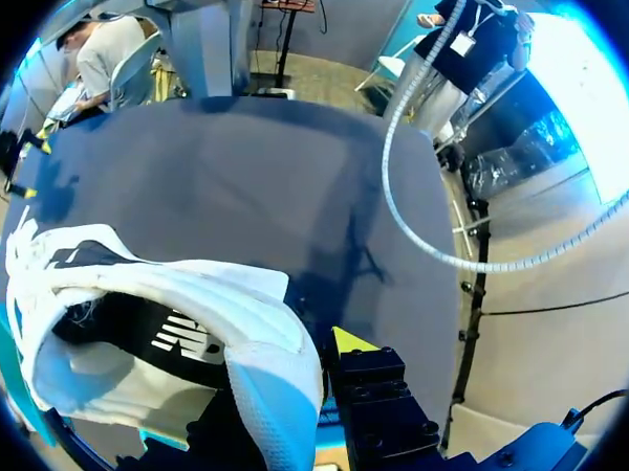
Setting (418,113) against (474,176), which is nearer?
(418,113)

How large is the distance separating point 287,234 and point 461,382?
67.85 inches

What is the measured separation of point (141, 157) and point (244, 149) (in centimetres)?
24.9

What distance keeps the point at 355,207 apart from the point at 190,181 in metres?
0.329

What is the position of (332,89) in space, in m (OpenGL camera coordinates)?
(0.160, 1.275, -1.625)

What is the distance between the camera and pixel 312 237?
39.3 cm

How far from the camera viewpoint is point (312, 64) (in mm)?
1704

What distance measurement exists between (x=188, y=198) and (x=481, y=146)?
2108 mm

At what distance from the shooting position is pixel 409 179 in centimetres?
48.6

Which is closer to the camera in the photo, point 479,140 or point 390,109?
point 390,109

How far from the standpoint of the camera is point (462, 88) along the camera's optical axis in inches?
30.95

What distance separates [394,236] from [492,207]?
1.772 meters

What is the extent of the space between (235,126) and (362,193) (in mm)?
314

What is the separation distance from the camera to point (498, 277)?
1180mm

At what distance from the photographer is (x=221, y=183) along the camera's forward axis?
384 mm

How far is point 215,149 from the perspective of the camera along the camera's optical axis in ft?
1.315

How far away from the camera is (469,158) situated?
1.586 m

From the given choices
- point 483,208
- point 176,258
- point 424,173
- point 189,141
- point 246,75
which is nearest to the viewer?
point 176,258

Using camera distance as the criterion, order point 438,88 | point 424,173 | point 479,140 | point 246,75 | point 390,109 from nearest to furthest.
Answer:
point 424,173
point 246,75
point 438,88
point 390,109
point 479,140

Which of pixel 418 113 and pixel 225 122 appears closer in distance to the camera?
pixel 225 122

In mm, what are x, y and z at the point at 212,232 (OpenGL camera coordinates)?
(-177, 6, -356)

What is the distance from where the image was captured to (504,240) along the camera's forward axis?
1.236m

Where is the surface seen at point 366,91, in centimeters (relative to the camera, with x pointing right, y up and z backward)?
(48.4, 135.4, -172.1)
